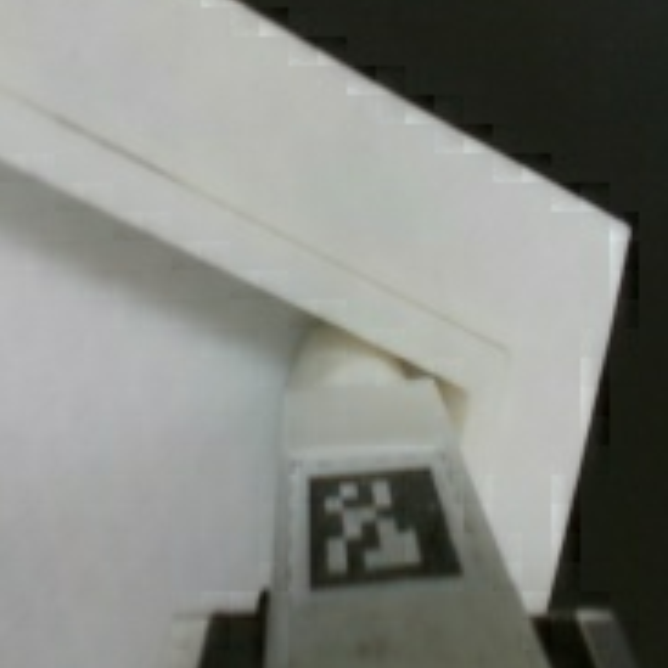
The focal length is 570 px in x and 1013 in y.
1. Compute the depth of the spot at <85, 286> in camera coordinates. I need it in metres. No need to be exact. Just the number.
0.14
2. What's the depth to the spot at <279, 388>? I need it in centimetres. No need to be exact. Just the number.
14
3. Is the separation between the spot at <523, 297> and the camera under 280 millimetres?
yes
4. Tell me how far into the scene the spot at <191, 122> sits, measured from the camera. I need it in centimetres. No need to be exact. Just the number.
11
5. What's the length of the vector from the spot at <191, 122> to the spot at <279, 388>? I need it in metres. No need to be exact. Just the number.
0.05
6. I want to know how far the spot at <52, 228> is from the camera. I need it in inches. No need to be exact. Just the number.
5
